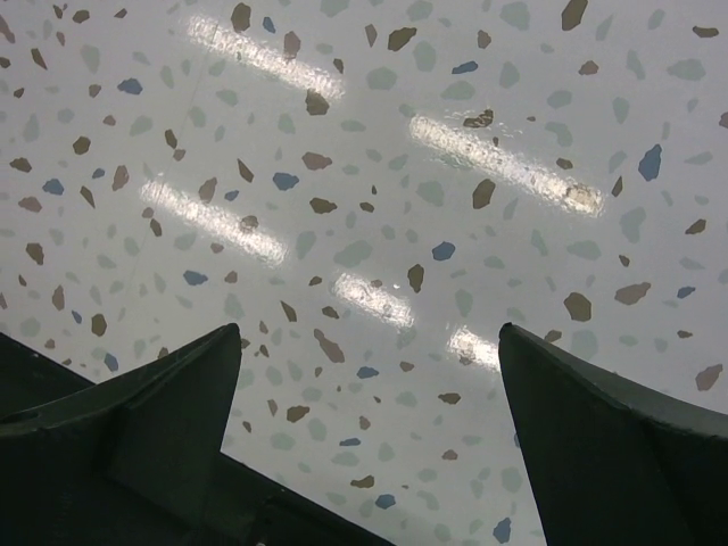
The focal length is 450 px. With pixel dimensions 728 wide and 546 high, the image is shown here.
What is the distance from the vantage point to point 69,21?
1.057ft

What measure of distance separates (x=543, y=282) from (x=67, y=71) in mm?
376

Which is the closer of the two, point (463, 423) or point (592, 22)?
point (592, 22)

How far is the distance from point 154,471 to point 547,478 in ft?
0.30

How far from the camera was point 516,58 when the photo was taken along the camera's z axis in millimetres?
278

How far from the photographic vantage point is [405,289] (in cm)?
31.3

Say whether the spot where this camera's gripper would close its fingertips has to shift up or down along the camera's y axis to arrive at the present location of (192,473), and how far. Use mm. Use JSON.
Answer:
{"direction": "down", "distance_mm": 30}

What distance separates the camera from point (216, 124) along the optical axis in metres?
0.32

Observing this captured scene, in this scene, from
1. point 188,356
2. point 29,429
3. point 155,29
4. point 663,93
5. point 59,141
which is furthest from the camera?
point 59,141

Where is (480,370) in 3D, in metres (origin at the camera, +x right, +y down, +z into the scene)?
(0.075, 0.063, 0.313)

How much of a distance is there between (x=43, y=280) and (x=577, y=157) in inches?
16.27

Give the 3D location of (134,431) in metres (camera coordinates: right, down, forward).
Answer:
(-0.045, 0.028, 0.083)

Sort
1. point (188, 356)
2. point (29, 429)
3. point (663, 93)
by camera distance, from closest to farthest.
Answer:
1. point (29, 429)
2. point (188, 356)
3. point (663, 93)

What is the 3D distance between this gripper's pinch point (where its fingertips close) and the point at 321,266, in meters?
0.18

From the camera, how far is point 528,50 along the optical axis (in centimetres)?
27.6

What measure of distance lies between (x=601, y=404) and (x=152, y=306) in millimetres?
340

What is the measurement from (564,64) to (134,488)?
305 mm

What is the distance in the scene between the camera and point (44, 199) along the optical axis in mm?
349

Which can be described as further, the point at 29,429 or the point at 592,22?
the point at 592,22

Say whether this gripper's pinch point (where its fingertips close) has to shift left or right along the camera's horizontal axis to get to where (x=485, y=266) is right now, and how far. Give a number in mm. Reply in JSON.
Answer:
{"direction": "right", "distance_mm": 77}

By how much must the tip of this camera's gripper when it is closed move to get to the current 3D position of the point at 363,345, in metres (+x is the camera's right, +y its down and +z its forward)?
(-0.006, 0.029, 0.175)

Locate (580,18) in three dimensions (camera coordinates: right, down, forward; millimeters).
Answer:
(126, -159, 269)

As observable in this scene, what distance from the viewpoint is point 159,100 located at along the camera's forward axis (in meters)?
0.32

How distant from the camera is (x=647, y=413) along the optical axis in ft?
0.25

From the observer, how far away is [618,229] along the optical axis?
0.28m

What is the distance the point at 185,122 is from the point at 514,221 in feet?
0.79

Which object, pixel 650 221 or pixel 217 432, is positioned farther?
pixel 650 221
